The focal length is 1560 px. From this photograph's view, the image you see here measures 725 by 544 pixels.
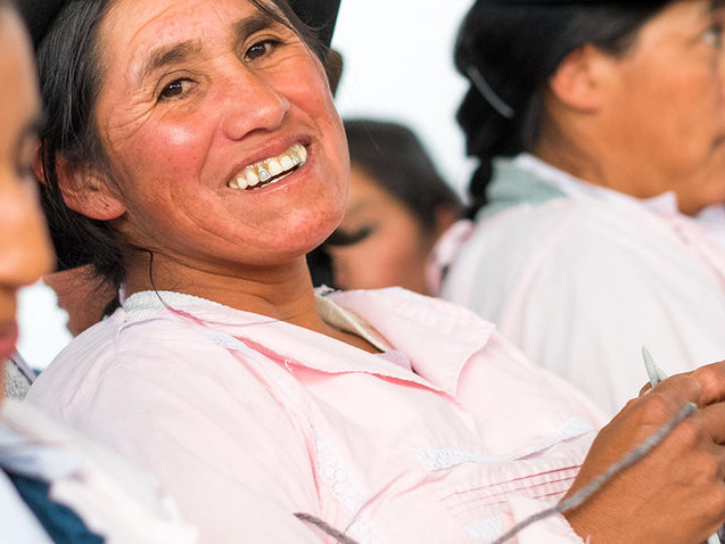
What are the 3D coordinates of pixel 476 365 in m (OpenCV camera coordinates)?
(0.15, 0.13, 2.11)

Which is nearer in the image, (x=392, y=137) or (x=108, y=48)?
(x=108, y=48)

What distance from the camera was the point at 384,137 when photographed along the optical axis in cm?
350

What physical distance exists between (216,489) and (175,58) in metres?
0.61

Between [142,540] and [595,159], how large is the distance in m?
1.68

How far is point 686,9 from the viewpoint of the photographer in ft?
9.12

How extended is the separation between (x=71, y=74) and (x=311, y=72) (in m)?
0.31

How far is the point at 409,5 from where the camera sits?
4.05 m

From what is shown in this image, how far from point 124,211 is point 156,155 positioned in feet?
0.41

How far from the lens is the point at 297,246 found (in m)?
2.01

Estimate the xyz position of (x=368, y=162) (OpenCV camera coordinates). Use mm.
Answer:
(12, -240, 3409)

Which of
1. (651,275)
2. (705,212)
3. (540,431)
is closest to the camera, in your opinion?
(540,431)

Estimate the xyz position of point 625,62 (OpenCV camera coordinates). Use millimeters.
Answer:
(464, -371, 2765)

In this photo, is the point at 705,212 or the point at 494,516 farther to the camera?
the point at 705,212

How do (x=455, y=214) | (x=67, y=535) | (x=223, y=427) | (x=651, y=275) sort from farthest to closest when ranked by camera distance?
(x=455, y=214) > (x=651, y=275) > (x=223, y=427) > (x=67, y=535)

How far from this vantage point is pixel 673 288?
2423 mm

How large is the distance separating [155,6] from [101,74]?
11 cm

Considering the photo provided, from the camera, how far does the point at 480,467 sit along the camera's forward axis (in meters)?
1.85

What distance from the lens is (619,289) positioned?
7.82 ft

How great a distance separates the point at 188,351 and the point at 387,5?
2.36 m

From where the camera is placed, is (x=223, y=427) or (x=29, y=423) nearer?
(x=29, y=423)

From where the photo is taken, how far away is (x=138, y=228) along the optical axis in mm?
2074

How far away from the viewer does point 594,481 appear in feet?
5.50
